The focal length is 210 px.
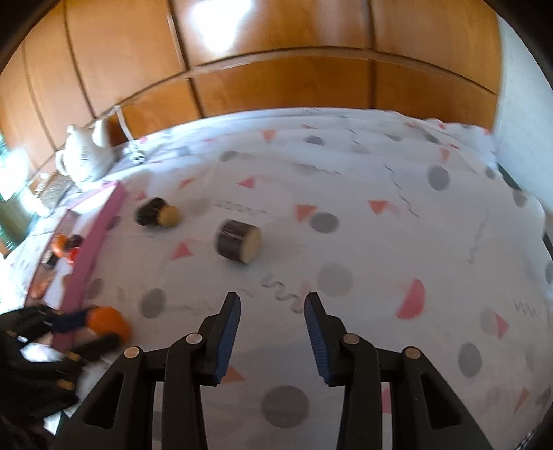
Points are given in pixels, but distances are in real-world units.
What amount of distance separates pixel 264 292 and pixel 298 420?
0.105 meters

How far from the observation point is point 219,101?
396 mm

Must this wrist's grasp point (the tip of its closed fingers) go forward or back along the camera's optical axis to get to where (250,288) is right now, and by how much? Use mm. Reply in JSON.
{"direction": "forward", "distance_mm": 46}

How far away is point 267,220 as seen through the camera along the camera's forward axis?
0.225 meters

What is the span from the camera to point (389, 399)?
0.094m

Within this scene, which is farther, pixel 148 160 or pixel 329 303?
pixel 148 160

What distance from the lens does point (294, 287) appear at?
0.559 feet

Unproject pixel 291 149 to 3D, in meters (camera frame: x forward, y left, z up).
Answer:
(0.307, -0.030, 0.143)

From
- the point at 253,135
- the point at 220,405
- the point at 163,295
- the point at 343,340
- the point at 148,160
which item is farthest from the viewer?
the point at 148,160

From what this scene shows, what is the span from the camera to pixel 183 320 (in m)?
0.161

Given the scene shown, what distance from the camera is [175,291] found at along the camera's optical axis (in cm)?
18.1

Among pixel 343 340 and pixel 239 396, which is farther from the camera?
pixel 239 396

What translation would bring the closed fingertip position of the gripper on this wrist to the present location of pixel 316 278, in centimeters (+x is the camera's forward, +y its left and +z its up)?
(4.3, -3.6, 0.6)

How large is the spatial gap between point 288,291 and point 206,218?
0.134 meters

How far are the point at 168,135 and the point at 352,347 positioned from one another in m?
0.558

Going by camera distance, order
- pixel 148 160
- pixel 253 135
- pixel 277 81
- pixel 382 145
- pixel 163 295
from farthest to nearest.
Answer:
pixel 148 160, pixel 277 81, pixel 253 135, pixel 382 145, pixel 163 295

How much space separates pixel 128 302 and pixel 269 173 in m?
0.237

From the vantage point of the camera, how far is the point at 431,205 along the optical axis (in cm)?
19.8

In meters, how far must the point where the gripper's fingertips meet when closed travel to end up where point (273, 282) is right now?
0.047

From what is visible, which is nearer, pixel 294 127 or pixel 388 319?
pixel 388 319

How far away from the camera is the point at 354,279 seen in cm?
16.5

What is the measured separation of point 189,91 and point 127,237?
14.50 inches

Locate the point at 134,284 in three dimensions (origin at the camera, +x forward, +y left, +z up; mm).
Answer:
(190, 146, -46)

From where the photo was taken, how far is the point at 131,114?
413 millimetres

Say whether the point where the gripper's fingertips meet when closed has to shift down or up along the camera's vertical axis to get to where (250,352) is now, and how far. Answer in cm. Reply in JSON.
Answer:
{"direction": "down", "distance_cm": 4.3}

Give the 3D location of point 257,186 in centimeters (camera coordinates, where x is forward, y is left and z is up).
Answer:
(26.7, 1.8, 7.1)

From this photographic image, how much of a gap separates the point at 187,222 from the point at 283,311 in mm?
160
